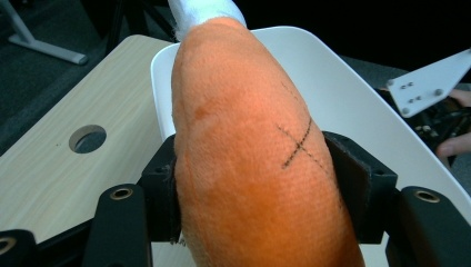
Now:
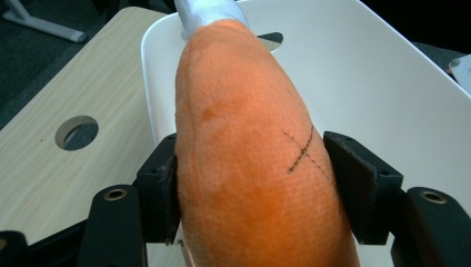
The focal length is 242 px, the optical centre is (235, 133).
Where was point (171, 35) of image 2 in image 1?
[173, 59]
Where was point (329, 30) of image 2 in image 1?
[295, 57]
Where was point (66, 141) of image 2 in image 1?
[77, 146]
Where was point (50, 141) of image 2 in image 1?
[64, 146]
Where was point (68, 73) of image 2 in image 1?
[80, 90]
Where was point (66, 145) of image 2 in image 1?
[77, 149]
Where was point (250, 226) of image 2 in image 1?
moved
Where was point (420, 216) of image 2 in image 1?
on the gripper
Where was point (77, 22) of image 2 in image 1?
[79, 46]
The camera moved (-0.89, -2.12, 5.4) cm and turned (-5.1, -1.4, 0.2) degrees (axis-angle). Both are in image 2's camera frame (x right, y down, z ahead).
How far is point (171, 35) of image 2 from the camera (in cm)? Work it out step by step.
Same point in image 1: (173, 59)
Lens distortion: small
Without the rotation = (173, 59) rotated by (5.1, 1.4, -0.2) degrees = (177, 35)
Shift in x = 177 - 171 = 6 px, too small to triangulate
Estimated depth: about 18.2 cm
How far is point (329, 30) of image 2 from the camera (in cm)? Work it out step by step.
Same point in image 1: (295, 57)
Lens distortion: small
Without the rotation = (295, 57) rotated by (5.1, 1.4, -0.2) degrees = (303, 32)
Shift in x = 303 - 329 = -26 px
Pixels from centre = 303 - 235 = 68 px
Depth = (focal length * move right - pixels from centre * move ahead) / shift = (242 * (-0.89) - 68 * 5.4) / (-26) = (-215.38 - 367.2) / (-26) = -582.58 / (-26) = 22.4 cm
